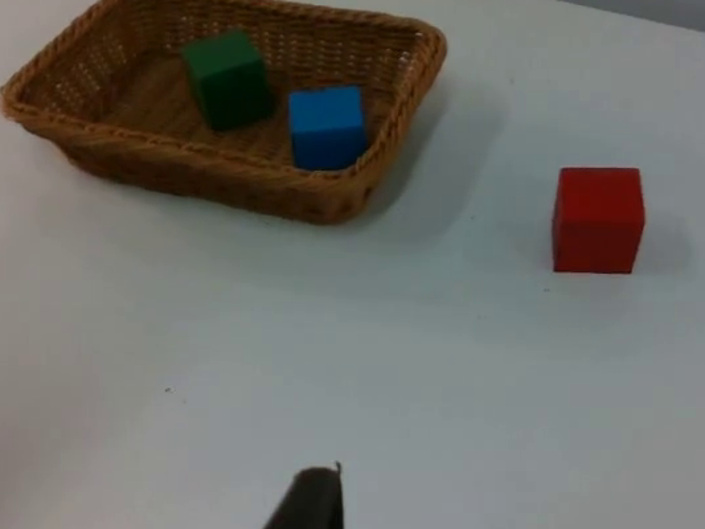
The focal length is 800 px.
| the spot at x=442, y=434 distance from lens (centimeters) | 44.6 |
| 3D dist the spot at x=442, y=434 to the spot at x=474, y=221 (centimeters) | 17.3 |
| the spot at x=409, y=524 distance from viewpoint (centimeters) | 41.1 |
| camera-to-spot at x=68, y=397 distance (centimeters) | 48.7 |
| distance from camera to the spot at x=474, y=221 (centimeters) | 56.1 |
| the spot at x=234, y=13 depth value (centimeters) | 67.0 |
